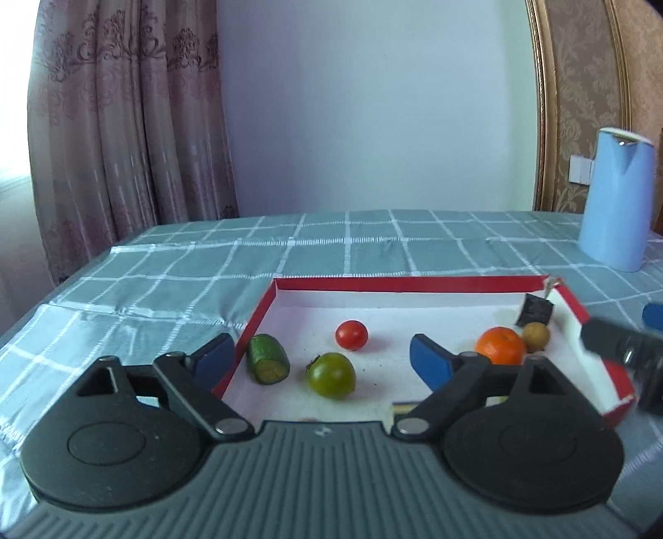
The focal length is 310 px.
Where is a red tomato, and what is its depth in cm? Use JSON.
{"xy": [351, 335], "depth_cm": 25.8}
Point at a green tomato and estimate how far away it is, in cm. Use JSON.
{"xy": [331, 375], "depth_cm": 20.8}
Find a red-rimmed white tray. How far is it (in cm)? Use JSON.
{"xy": [406, 283], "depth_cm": 31.1}
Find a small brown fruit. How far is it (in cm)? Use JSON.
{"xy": [535, 336], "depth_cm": 22.5}
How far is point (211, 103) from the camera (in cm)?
114.1
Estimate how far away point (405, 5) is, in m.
0.800
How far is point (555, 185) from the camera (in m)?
0.804
